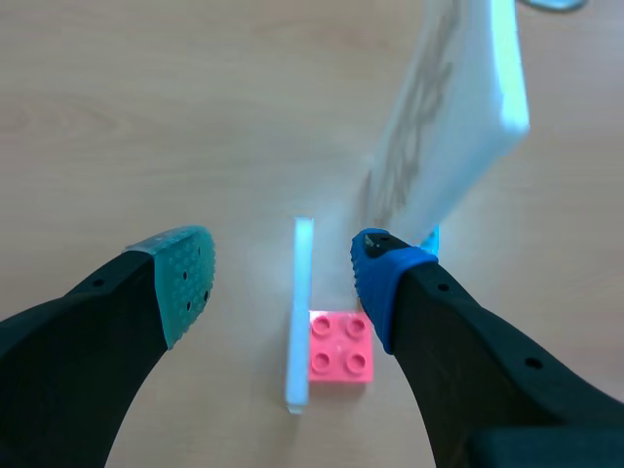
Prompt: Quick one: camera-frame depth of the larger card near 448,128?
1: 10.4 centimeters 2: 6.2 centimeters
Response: 1

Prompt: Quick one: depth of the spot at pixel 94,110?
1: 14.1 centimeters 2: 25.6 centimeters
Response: 2

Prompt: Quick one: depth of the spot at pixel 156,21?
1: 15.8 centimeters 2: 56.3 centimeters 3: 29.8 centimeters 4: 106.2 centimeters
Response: 3

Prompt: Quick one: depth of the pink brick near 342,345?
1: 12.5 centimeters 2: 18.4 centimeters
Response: 2

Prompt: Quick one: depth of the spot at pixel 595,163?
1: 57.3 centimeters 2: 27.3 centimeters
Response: 2

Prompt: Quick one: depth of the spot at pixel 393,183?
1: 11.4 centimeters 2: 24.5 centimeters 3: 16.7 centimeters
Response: 3

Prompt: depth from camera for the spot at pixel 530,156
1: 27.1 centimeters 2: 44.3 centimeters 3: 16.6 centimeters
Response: 1

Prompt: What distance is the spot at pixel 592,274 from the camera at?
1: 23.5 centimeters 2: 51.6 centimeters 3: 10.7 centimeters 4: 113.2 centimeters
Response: 1

